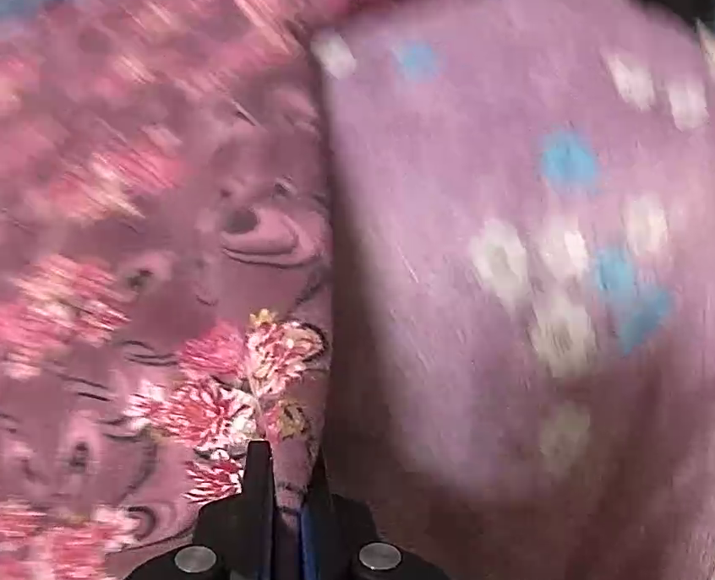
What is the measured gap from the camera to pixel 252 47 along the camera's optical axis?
0.264 metres

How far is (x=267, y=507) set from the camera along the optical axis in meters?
0.095

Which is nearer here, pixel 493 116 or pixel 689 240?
pixel 689 240

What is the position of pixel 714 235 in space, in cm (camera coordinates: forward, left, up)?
(16.9, -14.2, 2.3)

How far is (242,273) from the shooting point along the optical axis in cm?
18.6

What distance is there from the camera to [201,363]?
0.568 feet

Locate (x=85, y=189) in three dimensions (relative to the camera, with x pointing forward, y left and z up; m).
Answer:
(0.222, 0.128, 0.050)

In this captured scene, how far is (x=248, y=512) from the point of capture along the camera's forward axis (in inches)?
3.63

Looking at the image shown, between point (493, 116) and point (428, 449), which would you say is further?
point (493, 116)

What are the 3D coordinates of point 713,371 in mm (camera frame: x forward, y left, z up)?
(146, -123, -25)

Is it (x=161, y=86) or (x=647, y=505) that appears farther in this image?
(x=161, y=86)

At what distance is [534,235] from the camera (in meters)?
0.186

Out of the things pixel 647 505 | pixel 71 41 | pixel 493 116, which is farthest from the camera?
pixel 71 41

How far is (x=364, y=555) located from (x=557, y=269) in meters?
0.131

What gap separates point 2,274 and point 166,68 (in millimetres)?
150

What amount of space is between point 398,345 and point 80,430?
0.387 ft

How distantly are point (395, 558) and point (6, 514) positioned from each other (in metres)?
0.160

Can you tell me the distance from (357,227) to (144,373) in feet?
0.320

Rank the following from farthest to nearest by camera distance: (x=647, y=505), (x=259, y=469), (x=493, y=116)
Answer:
(x=493, y=116), (x=647, y=505), (x=259, y=469)

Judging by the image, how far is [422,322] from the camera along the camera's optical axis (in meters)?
0.176

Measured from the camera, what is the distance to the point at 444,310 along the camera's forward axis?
0.177 meters

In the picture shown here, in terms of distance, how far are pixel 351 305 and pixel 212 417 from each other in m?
0.062

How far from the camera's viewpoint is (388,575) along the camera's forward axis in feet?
0.244
